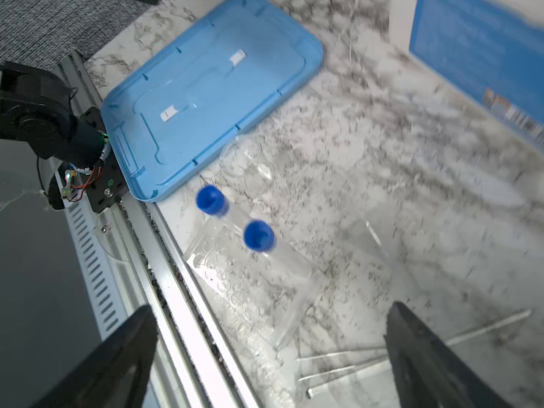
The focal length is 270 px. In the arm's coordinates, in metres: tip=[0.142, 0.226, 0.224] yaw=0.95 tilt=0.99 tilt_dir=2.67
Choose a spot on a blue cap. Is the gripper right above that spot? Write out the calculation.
Blue cap: at (258, 232)
Where the gripper would land: (307, 325)
Offset right in the picture ≈ -0.010 m
Offset up in the picture ≈ 0.040 m
Picture right, in the arm's axes = (cos(yaw), sin(yaw)) = (cos(0.95), sin(0.95)) = (0.582, 0.813)
Picture up, in the arm's axes = (-sin(yaw), cos(yaw)) = (-0.813, 0.582)
Move = offset right * picture right + offset up * picture up = -0.010 * (0.582, 0.813) + 0.040 * (-0.813, 0.582) = (-0.038, 0.015) m
Target = tip + move = (0.142, 0.226) + (-0.038, 0.015) = (0.104, 0.241) m
Distance to move = sqrt((-0.038)^2 + 0.015^2) = 0.041 m
Lined up (within 0.02 m)? 0.041 >= 0.02, so no
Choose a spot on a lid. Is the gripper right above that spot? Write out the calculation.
Lid: at (223, 74)
Where the gripper would land: (307, 325)
Offset right in the picture ≈ -0.105 m
Offset up in the picture ≈ 0.328 m
Picture right, in the arm's axes = (cos(yaw), sin(yaw)) = (cos(0.95), sin(0.95)) = (0.582, 0.813)
Picture up, in the arm's axes = (-sin(yaw), cos(yaw)) = (-0.813, 0.582)
Move = offset right * picture right + offset up * picture up = -0.105 * (0.582, 0.813) + 0.328 * (-0.813, 0.582) = (-0.328, 0.106) m
Target = tip + move = (0.142, 0.226) + (-0.328, 0.106) = (-0.186, 0.332) m
Distance to move = sqrt((-0.328)^2 + 0.106^2) = 0.345 m
Lined up (within 0.02 m)? 0.345 >= 0.02, so no
